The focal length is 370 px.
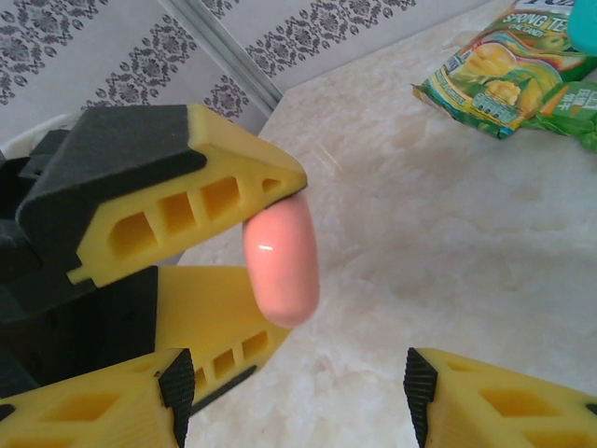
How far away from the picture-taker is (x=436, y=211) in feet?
0.97

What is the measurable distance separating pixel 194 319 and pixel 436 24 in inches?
19.85

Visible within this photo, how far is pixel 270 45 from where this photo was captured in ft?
2.09

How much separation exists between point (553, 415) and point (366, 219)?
288mm

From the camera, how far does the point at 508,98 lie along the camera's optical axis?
0.28 m

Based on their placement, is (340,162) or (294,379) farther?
(340,162)

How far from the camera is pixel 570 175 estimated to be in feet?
0.78

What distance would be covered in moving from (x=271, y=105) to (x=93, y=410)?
725mm

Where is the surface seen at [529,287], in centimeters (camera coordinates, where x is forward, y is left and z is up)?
(21.5, -13.6, -3.5)

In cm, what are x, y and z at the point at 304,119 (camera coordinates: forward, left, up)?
(57.8, -0.9, 17.2)

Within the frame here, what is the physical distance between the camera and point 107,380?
0.07 meters

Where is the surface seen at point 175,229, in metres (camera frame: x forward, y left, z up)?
(0.091, 0.030, 0.000)

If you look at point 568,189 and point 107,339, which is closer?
point 107,339

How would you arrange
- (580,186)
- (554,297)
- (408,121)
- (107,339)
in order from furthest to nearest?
(408,121)
(580,186)
(554,297)
(107,339)

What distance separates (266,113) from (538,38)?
52.8cm

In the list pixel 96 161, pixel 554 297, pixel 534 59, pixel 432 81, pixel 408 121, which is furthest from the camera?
pixel 408 121

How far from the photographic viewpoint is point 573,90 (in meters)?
0.25

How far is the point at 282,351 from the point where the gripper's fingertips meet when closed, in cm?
23.7

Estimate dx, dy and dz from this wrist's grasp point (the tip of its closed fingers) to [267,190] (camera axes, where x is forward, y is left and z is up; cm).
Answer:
(0.8, 0.9, 4.5)

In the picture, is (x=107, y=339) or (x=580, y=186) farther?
(x=580, y=186)

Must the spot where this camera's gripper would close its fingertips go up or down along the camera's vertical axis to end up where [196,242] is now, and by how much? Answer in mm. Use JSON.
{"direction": "up", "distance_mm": 32}

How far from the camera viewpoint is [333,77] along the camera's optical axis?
59.5 centimetres

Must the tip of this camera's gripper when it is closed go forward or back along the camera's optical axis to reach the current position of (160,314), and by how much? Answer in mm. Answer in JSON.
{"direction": "forward", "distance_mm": 35}

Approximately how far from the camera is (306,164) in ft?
1.59

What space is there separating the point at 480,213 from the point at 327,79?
42.0cm

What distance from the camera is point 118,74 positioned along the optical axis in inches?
22.64

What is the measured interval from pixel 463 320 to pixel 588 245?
0.267 feet
